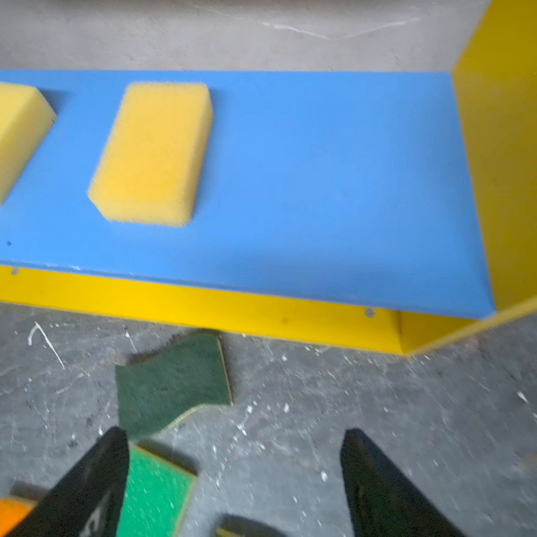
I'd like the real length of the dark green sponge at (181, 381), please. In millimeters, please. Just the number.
110
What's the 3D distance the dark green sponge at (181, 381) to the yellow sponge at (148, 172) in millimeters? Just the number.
188
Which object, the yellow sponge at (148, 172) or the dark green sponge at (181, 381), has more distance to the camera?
dark green sponge
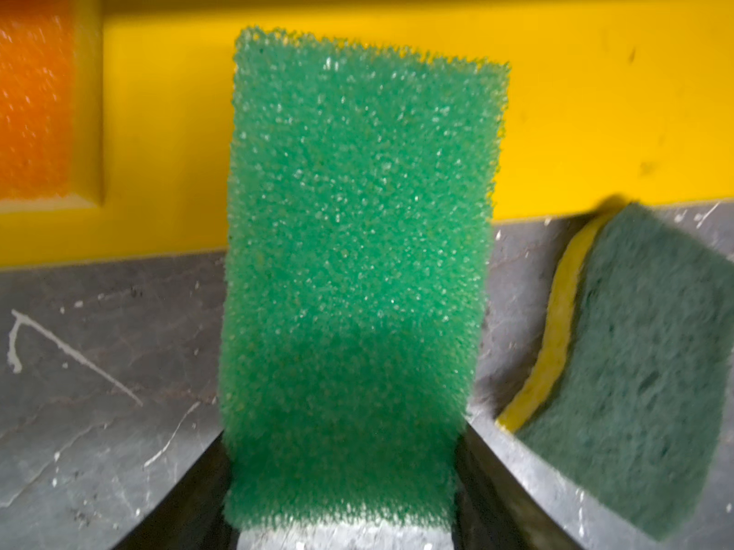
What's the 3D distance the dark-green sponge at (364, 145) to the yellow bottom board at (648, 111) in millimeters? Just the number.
167
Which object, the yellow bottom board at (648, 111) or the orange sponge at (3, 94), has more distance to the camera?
yellow bottom board
